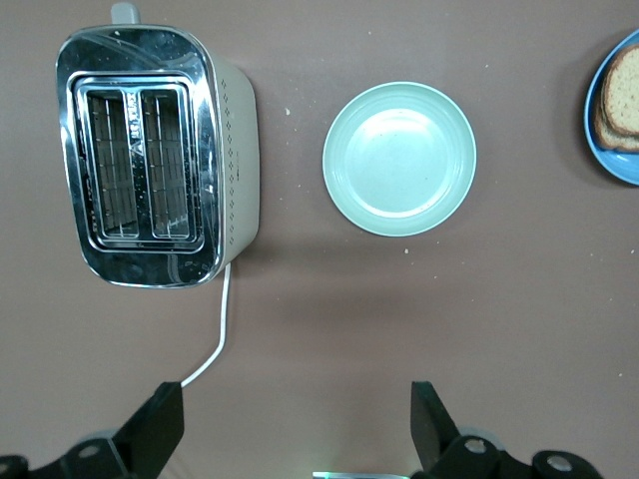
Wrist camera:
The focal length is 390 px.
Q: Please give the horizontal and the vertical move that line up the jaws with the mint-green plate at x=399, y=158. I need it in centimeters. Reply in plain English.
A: Just 11.3cm right and 14.5cm up.
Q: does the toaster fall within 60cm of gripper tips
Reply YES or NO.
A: YES.
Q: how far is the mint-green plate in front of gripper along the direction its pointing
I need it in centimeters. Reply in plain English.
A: 37.0cm more.
